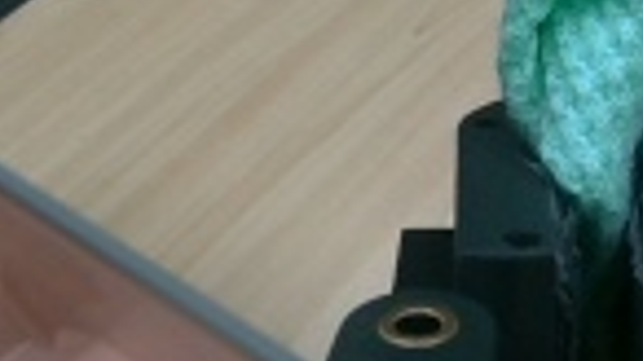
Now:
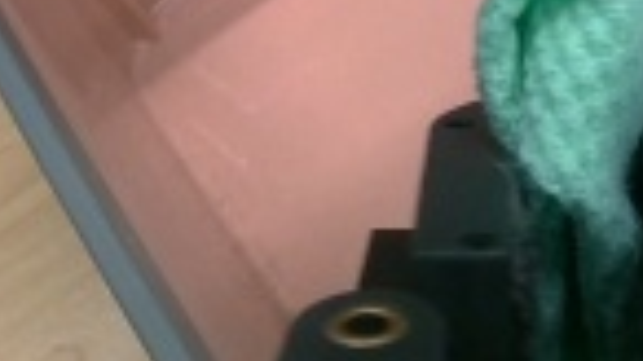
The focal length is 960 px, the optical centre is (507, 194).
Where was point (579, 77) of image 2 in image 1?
moved
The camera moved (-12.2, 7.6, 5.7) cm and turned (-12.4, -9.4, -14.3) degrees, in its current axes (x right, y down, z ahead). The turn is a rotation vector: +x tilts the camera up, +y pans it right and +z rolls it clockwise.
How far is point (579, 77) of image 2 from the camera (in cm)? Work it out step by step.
In image 1: it moved, so can't triangulate
Estimated depth: about 9.6 cm
